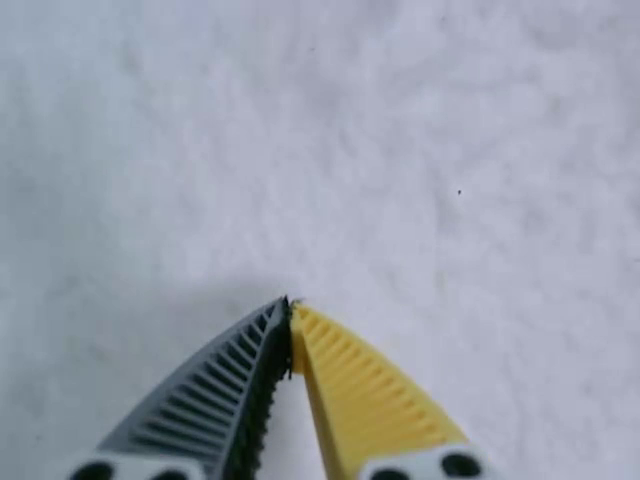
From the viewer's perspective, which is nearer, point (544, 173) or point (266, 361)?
point (266, 361)

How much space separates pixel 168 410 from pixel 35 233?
0.331 ft

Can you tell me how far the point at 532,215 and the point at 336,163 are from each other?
6.3 centimetres

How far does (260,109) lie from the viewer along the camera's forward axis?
15.2 centimetres

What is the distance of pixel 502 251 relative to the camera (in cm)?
13.9

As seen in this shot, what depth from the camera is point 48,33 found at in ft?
0.532

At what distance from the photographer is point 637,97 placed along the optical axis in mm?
142

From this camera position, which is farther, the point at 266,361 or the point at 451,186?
the point at 451,186

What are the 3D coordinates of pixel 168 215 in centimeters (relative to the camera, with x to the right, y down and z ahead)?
(-5.0, -0.8, 14.9)

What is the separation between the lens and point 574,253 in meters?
0.137

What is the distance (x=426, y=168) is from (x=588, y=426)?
89 millimetres

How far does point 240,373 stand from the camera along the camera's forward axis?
0.320 feet

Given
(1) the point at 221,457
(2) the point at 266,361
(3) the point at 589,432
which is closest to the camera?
(1) the point at 221,457

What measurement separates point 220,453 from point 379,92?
11.7 cm

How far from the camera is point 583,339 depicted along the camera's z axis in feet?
0.440

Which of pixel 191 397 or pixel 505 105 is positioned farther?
pixel 505 105

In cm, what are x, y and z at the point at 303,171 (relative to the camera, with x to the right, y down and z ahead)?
(-0.6, -2.2, 14.8)

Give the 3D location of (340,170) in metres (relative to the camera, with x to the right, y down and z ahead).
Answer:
(0.006, -0.022, 0.147)

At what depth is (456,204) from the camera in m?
0.142

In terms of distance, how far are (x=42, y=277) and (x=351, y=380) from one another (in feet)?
0.370

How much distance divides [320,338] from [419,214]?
0.178 ft

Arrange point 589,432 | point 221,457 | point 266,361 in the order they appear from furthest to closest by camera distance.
point 589,432 → point 266,361 → point 221,457

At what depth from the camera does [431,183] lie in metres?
0.144
